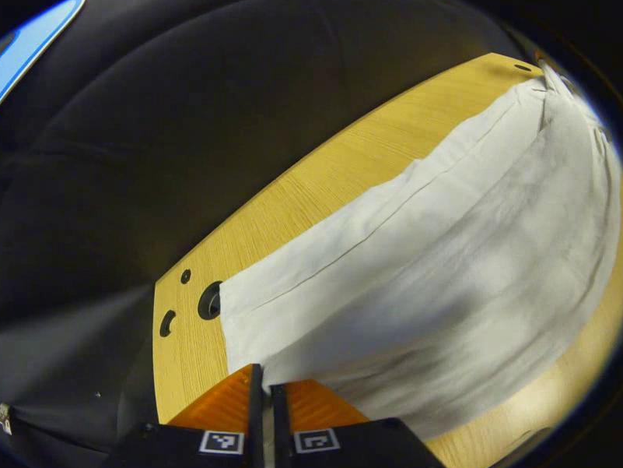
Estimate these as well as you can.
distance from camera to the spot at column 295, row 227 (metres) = 0.248
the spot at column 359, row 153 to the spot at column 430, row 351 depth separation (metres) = 0.153
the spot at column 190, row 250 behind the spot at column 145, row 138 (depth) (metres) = 0.152
